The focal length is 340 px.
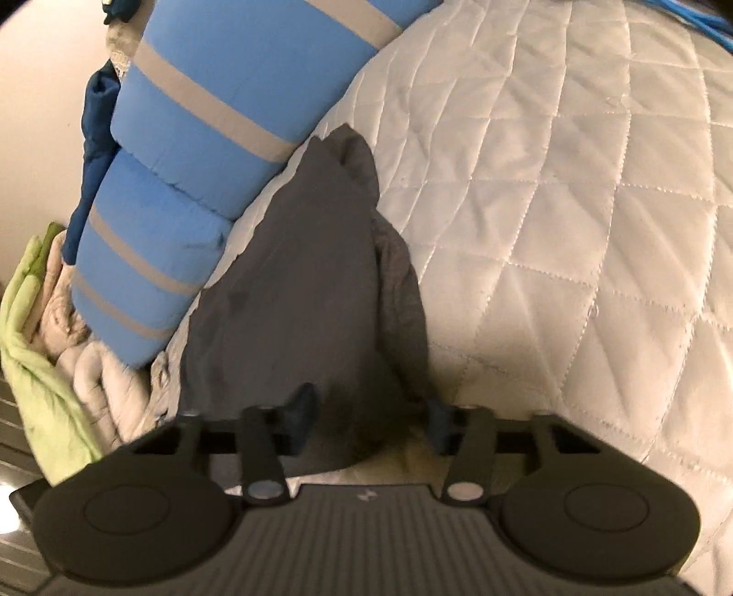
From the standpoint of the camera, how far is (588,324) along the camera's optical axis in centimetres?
11.2

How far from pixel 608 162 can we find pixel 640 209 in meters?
0.03

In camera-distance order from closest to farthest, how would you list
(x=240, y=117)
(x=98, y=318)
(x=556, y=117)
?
(x=556, y=117) → (x=240, y=117) → (x=98, y=318)

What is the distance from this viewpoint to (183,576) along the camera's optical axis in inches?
1.27

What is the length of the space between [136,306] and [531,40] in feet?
2.75

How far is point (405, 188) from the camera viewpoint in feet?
0.75

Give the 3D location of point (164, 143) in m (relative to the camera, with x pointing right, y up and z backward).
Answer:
(-0.311, 0.260, -0.422)

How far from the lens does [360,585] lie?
35 mm

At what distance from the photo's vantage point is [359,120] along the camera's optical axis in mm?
301

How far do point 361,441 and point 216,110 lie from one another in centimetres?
44.8

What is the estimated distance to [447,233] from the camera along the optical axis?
0.598 ft

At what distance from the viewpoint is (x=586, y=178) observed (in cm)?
12.4

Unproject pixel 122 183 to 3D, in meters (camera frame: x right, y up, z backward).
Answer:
(-0.456, 0.241, -0.497)

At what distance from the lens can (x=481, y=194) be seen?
0.560ft

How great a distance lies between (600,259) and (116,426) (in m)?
1.04

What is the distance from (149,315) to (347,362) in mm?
710

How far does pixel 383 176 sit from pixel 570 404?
21.4 centimetres

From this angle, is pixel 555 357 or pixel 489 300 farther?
pixel 489 300

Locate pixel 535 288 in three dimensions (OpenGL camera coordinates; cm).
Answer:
(7.3, 1.0, -13.4)

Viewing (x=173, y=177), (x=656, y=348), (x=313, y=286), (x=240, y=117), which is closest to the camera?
(x=656, y=348)

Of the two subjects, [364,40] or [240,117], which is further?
[240,117]

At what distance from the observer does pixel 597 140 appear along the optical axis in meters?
0.12

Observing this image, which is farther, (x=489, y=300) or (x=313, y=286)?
(x=313, y=286)
